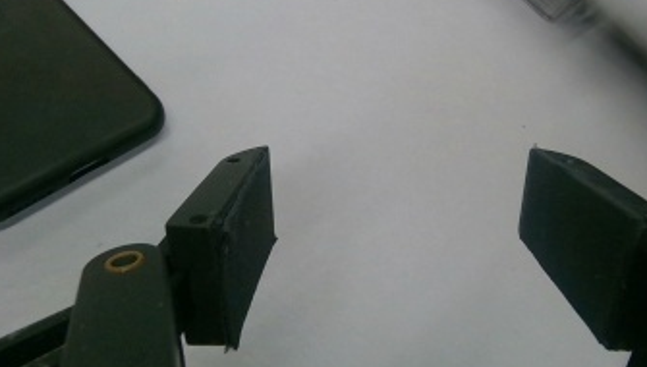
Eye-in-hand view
Who is nearer to the camera, the point at <350, 151> or the point at <549, 35>? the point at <350, 151>
What distance separates the point at <201, 284> from the camera (inches)? 2.9 inches
Camera distance of the point at <170, 49> (inches)? 8.0 inches
